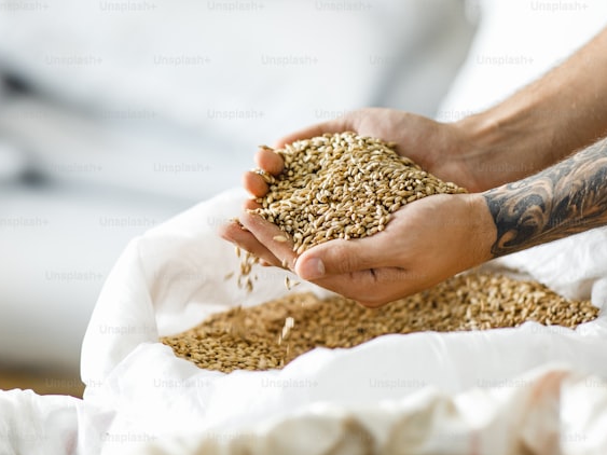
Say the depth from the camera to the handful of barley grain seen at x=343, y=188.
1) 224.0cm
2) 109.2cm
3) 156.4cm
2)
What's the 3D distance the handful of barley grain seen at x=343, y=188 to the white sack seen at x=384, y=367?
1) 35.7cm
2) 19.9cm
2)
